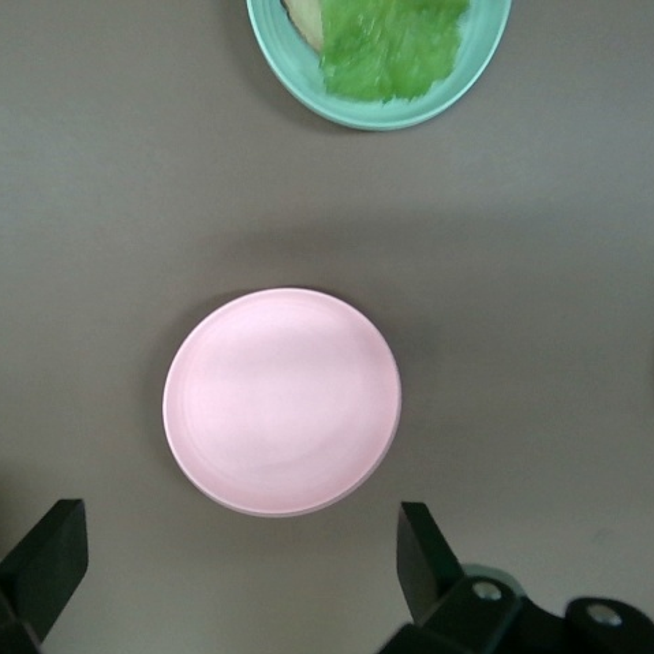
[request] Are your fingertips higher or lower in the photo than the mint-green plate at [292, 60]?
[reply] In the photo, the fingertips appear lower than the mint-green plate at [292, 60].
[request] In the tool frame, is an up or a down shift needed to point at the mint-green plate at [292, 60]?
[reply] For pointing at the mint-green plate at [292, 60], the required vertical shift in the gripper's own frame is up.
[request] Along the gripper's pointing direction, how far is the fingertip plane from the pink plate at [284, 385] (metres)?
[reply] Ignoring sideways offset, the pink plate at [284, 385] is ahead of the fingertips along the tool axis by 0.296 m.
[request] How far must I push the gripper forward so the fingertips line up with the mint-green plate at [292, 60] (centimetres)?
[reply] The remaining forward travel before the fingers are even with the mint-green plate at [292, 60] is 24.8 cm.
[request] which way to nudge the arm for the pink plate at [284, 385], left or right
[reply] For alignment with the pink plate at [284, 385], the direction of travel is right.
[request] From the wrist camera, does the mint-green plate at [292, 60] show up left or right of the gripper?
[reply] To bring the tool in line with the mint-green plate at [292, 60], nudge it right.
